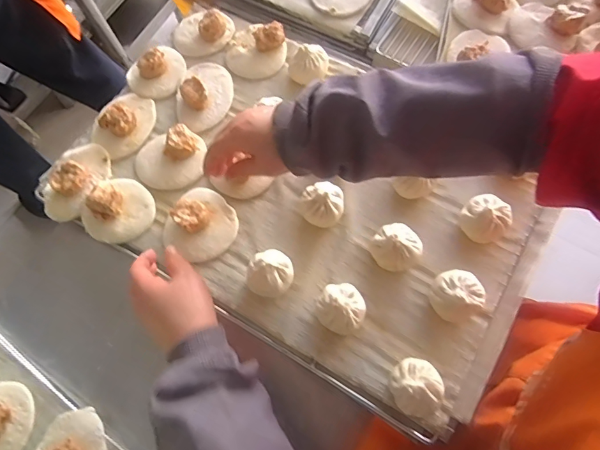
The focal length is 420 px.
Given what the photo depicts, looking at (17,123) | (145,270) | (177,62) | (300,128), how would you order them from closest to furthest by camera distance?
(300,128)
(145,270)
(177,62)
(17,123)

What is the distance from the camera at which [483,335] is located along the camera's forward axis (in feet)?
1.545

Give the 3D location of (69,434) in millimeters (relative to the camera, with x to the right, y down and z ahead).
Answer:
(-252, 229, 456)

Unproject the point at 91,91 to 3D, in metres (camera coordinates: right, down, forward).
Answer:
(-0.548, -0.350, 1.093)

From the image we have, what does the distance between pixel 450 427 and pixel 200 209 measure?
0.377m

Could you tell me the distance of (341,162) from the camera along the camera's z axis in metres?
0.392

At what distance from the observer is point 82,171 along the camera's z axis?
0.553 meters

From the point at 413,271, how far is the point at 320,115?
23.5 centimetres

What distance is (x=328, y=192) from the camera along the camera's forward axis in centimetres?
50.1

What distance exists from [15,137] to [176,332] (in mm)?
1065

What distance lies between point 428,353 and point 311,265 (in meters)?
0.167

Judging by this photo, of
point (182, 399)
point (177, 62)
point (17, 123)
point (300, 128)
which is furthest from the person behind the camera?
point (17, 123)

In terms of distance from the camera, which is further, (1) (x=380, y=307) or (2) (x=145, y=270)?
(1) (x=380, y=307)

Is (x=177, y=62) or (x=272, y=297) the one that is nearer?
(x=272, y=297)

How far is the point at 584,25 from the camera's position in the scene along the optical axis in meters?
0.603

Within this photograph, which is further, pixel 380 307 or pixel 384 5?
pixel 384 5

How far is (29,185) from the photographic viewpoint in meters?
1.134

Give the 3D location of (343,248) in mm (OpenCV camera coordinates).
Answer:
(54, 30, 516)

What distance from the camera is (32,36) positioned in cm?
92.8

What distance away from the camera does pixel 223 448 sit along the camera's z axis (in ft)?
0.947

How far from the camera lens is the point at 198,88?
58.1cm

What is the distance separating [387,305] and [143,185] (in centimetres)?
35.4

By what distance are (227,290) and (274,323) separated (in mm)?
70
